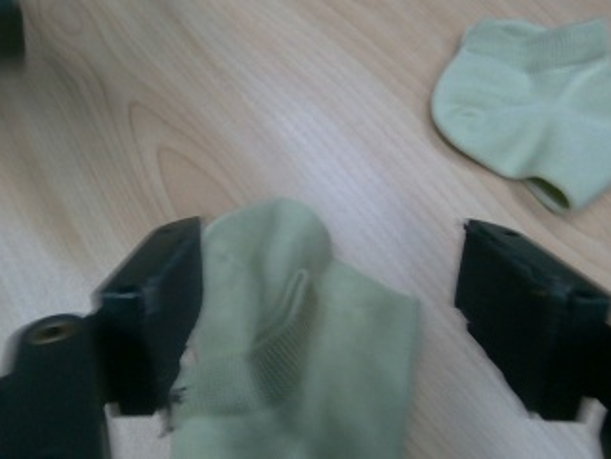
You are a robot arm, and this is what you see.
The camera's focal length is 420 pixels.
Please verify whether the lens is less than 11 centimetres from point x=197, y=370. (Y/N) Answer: N.
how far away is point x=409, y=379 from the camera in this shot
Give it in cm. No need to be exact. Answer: 15
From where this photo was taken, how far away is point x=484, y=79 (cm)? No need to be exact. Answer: 20
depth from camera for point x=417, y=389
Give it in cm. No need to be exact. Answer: 15
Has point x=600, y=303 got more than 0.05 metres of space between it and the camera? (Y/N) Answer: Y.
